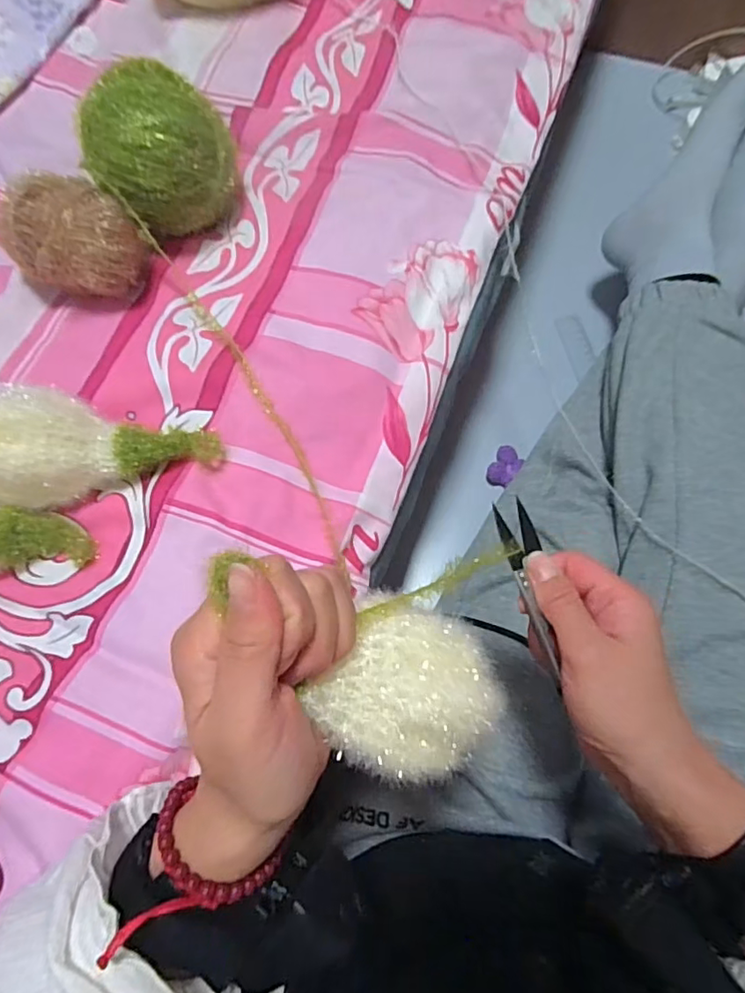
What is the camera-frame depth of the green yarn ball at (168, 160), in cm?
40.1
